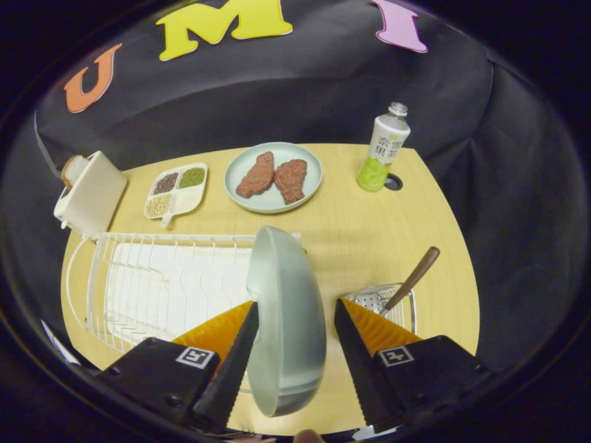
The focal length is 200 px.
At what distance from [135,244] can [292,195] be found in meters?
0.376

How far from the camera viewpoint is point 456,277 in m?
0.290

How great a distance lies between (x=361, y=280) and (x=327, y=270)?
0.201 ft

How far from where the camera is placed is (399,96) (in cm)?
42.4

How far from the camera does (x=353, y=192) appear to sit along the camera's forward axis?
42.1 centimetres

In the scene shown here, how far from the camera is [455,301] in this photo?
0.856ft

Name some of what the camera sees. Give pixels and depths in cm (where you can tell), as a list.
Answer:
- pale green plate [287,320]
- bottle [383,147]: 30.3 cm
- brown handle [413,278]: 17.7 cm
- small metal basket [369,302]: 25.5 cm
- wooden table [378,221]: 37.4 cm
- white wire dish rack [162,282]

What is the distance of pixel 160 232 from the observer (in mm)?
361

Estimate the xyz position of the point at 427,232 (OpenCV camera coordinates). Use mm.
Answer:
(284, 25, 359)

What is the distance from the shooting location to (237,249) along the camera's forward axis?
0.332 metres

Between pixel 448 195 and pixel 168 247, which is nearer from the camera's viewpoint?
pixel 168 247

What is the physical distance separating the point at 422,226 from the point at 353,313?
0.351m

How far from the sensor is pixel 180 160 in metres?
0.521

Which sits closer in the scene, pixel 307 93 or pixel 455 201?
pixel 307 93

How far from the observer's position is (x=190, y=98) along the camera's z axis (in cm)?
38.6

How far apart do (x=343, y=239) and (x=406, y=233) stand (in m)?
0.139

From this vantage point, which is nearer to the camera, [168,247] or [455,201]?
[168,247]

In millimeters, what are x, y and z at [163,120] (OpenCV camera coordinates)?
(-407, -360, 426)
